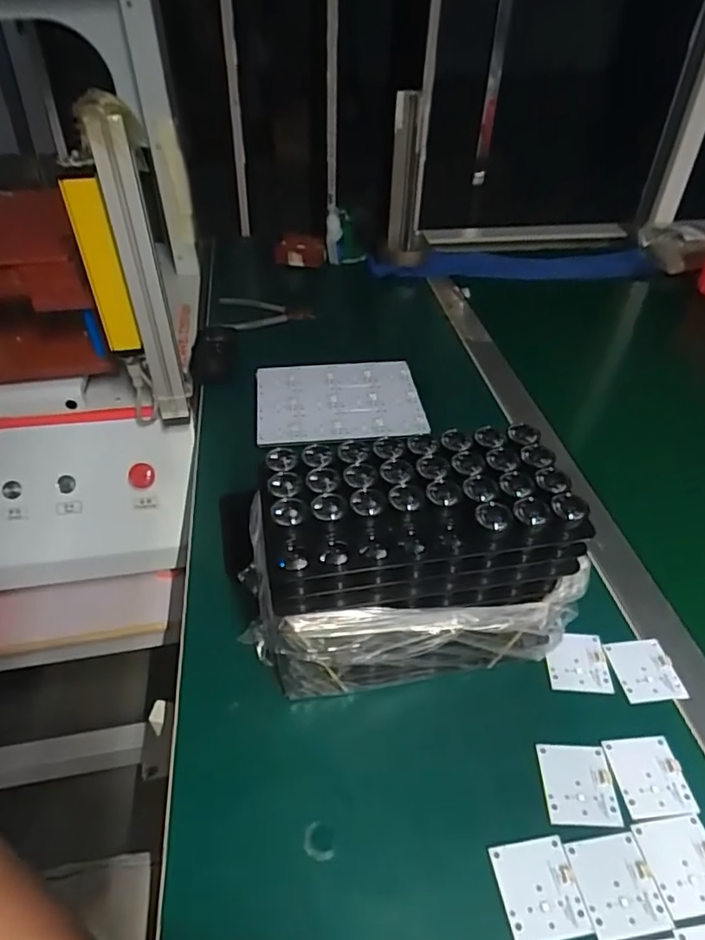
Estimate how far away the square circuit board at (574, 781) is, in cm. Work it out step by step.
Opposite edges: (536, 745), (623, 826)
Physical size ≈ 7.5 cm
Apparent size = √((623 − 536)² + (826 − 745)²) = 119 px
Focal length ≈ 580 px
Distance from the camera = focal length × physical size ÷ apparent size = 580 × 7.5 ÷ 119 = 36.6 cm
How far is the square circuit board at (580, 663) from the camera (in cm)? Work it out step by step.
Opposite edges: (546, 663), (608, 663)
Physical size ≈ 4.6 cm
Apparent size = 608 − 546 = 62 px
Distance from the camera = focal length × physical size ÷ apparent size = 580 × 4.6 ÷ 62 = 43.0 cm
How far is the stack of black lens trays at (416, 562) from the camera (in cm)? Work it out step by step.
Opposite edges: (240, 576), (590, 576)
Physical size ≈ 24.4 cm
Apparent size = 590 − 240 = 350 px
Distance from the camera = focal length × physical size ÷ apparent size = 580 × 24.4 ÷ 350 = 40.4 cm
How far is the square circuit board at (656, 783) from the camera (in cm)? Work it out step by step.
Opposite edges: (602, 743), (697, 814)
Physical size ≈ 7.7 cm
Apparent size = √((697 − 602)² + (814 − 743)²) = 119 px
Distance from the camera = focal length × physical size ÷ apparent size = 580 × 7.7 ÷ 119 = 37.5 cm
